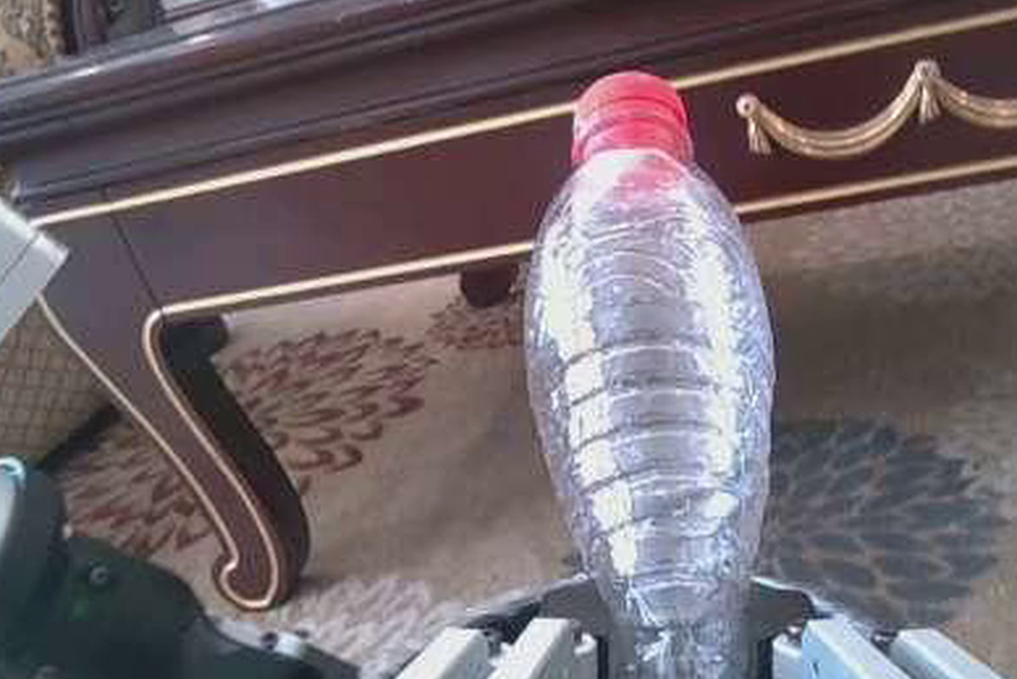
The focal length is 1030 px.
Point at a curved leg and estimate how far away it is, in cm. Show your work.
Location: (153, 368)
Edges: (67, 224), (293, 581)
Size in pixels = sqrt((293 - 67)^2 + (581 - 224)^2) = 423 px
True size ≈ 37.4 cm
Depth = focal length * true size / size in pixels = 1030 * 37.4 / 423 = 91.1 cm
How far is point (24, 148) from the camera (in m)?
0.771
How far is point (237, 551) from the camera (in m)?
0.956
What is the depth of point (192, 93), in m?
0.712
